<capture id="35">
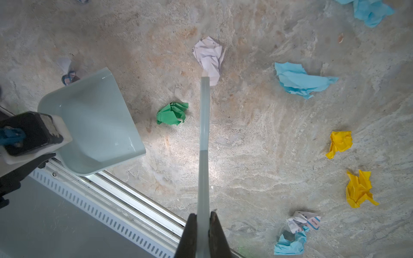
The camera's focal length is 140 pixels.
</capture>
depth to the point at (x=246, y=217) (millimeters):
300
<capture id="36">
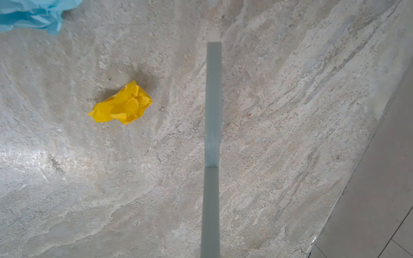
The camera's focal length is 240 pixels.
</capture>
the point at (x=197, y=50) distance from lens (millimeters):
198
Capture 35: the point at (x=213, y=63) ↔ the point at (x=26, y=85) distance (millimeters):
415
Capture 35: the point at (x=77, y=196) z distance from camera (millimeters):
360
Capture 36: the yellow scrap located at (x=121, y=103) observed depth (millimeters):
174
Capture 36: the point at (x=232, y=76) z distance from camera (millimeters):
215
